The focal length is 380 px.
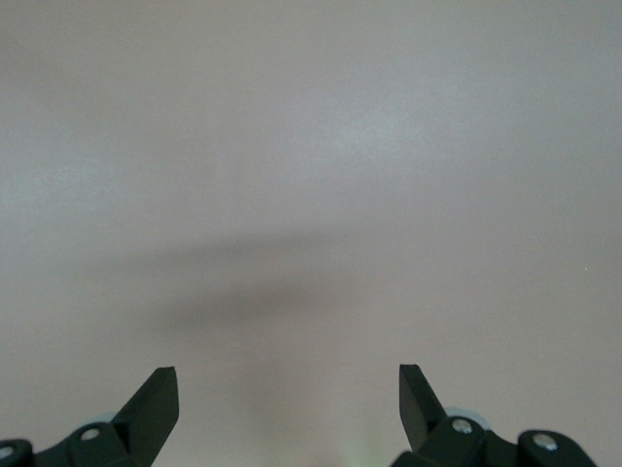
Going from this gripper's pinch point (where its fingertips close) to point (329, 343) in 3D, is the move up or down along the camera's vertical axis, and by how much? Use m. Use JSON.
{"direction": "down", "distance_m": 0.125}

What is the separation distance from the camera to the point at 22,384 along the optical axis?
0.666m

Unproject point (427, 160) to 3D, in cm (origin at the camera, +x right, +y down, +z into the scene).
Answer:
(17.7, -11.6, 58.3)

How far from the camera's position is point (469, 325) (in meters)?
0.624

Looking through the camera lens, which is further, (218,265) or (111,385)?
(111,385)

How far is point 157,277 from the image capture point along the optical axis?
0.628 meters

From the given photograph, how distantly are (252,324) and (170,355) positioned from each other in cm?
15.6

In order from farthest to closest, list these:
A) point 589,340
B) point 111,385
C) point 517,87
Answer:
point 111,385 > point 589,340 > point 517,87

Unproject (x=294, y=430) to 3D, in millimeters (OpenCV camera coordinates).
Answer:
(-33, 348, 666)

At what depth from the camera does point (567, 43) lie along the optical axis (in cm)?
54.9

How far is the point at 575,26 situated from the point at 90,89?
2.418 ft

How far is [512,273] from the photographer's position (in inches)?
23.92

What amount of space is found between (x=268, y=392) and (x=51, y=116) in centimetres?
57.8

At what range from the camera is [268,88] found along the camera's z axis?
0.574m

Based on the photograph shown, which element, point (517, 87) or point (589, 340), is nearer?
point (517, 87)

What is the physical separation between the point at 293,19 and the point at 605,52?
46.2 centimetres

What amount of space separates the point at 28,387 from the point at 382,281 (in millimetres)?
655

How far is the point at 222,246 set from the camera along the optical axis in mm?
616

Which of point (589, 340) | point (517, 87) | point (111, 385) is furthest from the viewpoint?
point (111, 385)

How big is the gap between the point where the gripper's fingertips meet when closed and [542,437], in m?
0.098

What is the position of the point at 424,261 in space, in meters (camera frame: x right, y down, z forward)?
(0.179, 0.042, 0.609)

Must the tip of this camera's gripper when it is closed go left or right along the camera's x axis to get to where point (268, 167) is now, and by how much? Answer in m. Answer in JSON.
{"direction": "left", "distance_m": 0.060}

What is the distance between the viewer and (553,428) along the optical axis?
0.649 meters

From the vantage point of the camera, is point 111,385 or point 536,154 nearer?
point 536,154

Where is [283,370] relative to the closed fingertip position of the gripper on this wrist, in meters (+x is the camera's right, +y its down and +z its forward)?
(-0.041, 0.173, 0.484)

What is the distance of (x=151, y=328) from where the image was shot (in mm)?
643

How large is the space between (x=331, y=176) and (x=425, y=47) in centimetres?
23.6
